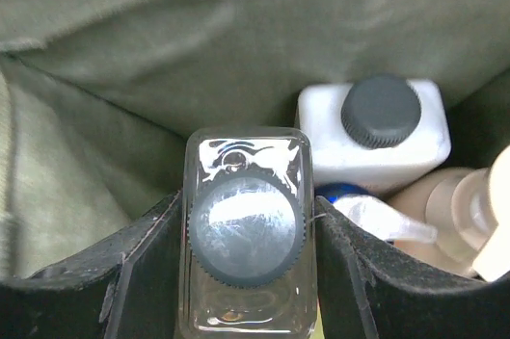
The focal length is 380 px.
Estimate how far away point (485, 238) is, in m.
0.17
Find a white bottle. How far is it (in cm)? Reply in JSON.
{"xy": [377, 130], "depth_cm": 17.3}
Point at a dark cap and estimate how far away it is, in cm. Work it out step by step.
Pixel: (381, 107)
Endpoints: (341, 111), (420, 111)
Size in pixels = 420 − 341 = 79 px
Physical size ≈ 3.6 cm
Depth = focal length × physical size ÷ size in pixels = 380 × 3.6 ÷ 79 = 17.3 cm
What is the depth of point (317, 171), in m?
0.19
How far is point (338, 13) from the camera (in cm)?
13.5
